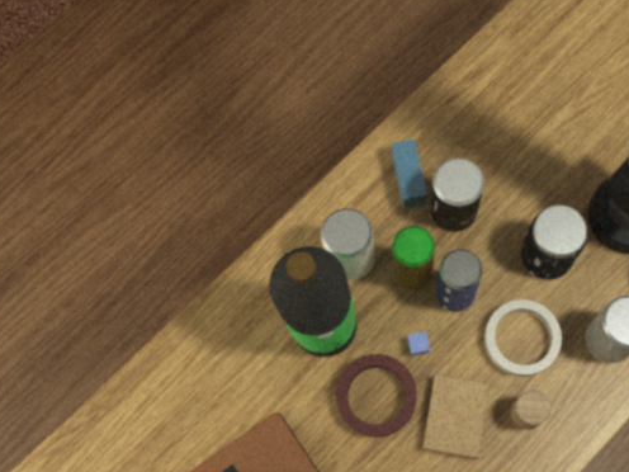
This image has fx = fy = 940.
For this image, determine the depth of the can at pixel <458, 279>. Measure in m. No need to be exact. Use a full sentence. In camera coordinates, the can at pixel <458, 279> has a depth of 1.1m.
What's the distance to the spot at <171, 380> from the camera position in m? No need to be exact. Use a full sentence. From where the picture was taken, the spot at <171, 380> is about 1.3m away.
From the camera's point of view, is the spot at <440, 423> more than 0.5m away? yes
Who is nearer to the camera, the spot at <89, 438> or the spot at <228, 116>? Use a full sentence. Comparing the spot at <89, 438> and the spot at <228, 116>, the smaller distance from the camera belongs to the spot at <89, 438>.
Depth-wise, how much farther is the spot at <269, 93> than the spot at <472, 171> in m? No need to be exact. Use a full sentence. Measured from the camera, the spot at <269, 93> sits behind the spot at <472, 171> by 0.9m.
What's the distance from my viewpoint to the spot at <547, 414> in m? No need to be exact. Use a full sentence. The spot at <547, 414> is at a depth of 1.2m.
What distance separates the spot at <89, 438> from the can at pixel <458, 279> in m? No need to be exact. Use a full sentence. The 3D distance between the spot at <89, 438> and the can at pixel <458, 279> comes to 0.5m.
